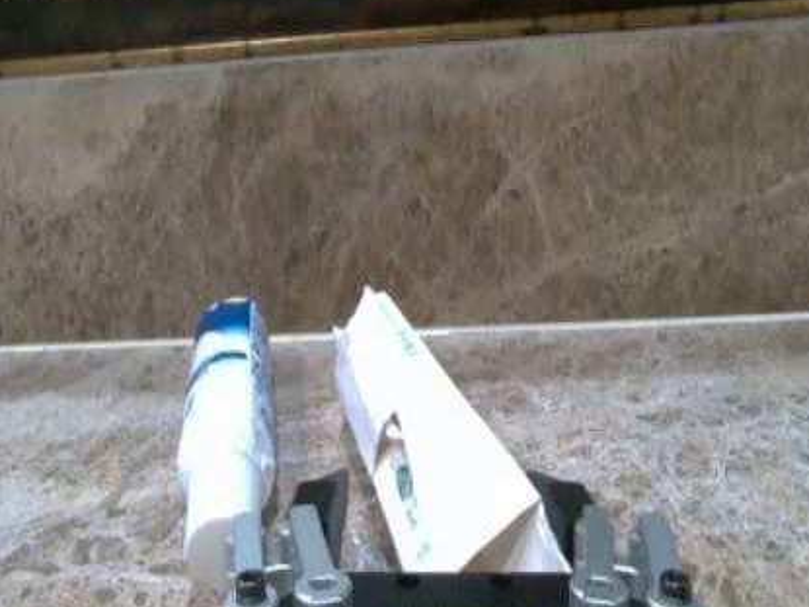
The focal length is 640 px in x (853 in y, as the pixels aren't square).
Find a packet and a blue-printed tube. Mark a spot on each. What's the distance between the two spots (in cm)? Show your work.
Packet: at (429, 447), depth ≈ 21.4 cm
Blue-printed tube: at (227, 436), depth ≈ 24.5 cm
Offset across the image ≈ 7.7 cm
Depth offset = 24.5 - 21.4 = 3.1 cm
Distance = √(offset across the image² + depth offset²) = √(7.7² + 3.1²) = 8.3 cm
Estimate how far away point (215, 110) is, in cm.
34.9
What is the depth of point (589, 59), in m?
0.332
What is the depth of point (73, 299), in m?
0.386
